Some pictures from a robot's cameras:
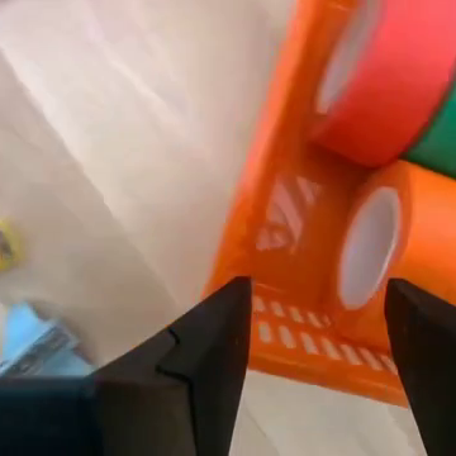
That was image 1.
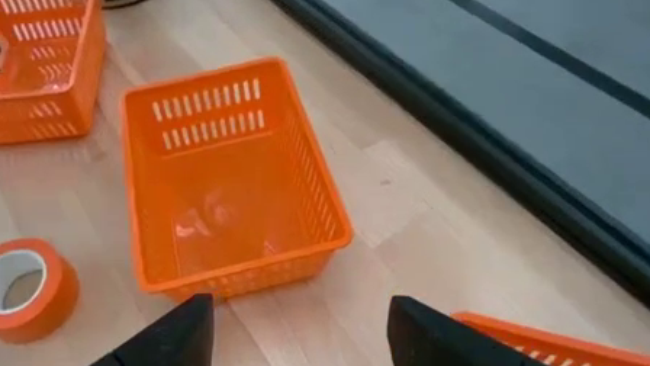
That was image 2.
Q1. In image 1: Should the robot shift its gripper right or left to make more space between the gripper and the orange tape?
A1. left

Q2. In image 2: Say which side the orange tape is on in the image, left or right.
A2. left

